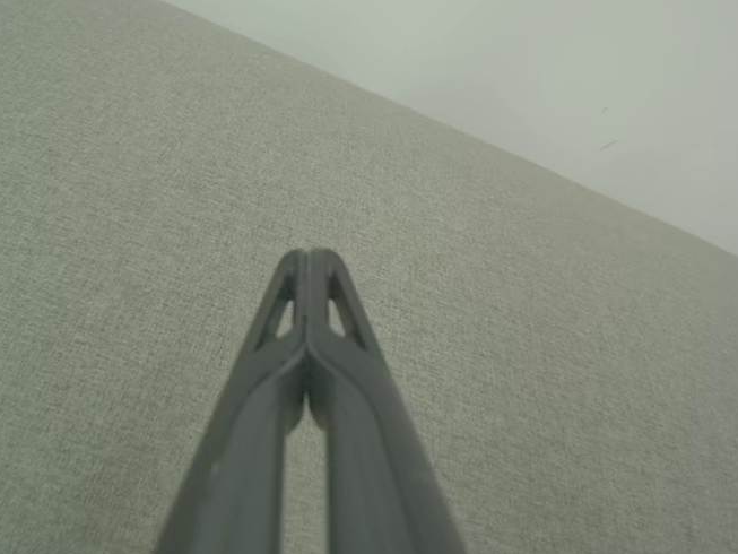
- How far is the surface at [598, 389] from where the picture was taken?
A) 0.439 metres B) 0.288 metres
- B) 0.288 metres
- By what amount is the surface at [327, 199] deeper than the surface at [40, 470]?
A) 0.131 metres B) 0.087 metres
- A) 0.131 metres
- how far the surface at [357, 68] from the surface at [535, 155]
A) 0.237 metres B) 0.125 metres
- A) 0.237 metres
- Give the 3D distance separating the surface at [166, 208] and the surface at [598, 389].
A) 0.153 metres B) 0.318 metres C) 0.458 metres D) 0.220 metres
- D) 0.220 metres
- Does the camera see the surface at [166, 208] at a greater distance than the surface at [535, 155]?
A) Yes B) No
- B) No
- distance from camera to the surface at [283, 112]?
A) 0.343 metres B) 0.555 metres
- A) 0.343 metres
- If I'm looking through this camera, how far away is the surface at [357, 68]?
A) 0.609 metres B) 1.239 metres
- A) 0.609 metres
